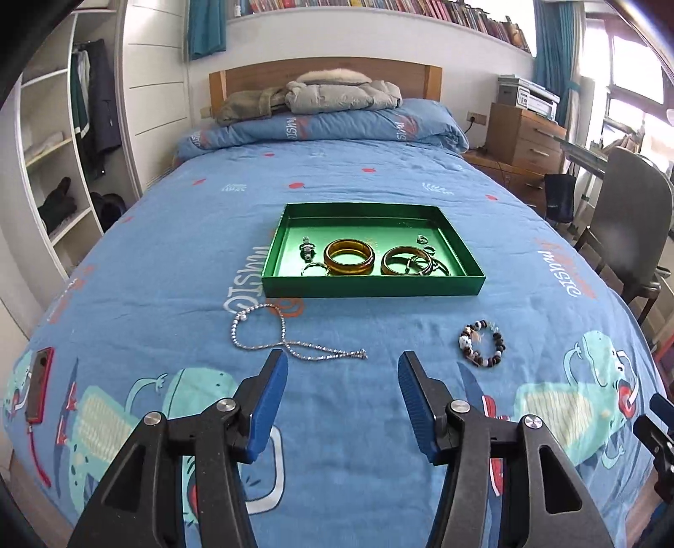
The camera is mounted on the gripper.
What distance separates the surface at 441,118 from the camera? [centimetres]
Approximately 111.8 cm
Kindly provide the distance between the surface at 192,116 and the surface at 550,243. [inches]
Approximately 87.0 in
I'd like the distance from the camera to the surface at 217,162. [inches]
Approximately 35.7 in
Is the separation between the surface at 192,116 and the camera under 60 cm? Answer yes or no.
No
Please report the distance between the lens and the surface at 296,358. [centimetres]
Approximately 27.1 cm
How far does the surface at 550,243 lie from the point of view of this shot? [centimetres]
Approximately 47.7 cm
